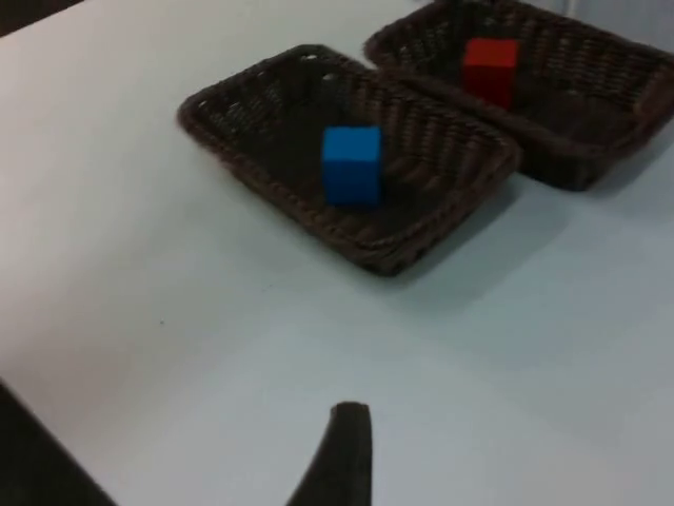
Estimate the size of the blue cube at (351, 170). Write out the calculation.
Physical span: about 6.8 cm
Edges: (351, 128), (351, 205)
Span in pixels = 205 - 128 = 77 px
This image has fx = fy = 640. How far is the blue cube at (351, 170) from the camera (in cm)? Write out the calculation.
Depth = focal length * physical span / span in pixels = 640 * 6.8 / 77 = 56.5 cm
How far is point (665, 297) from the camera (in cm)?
50.8
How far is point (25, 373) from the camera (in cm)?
49.2
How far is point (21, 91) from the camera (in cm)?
78.1
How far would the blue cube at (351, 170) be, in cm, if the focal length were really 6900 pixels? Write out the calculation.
Depth = focal length * physical span / span in pixels = 6900 * 6.8 / 77 = 609.4 cm
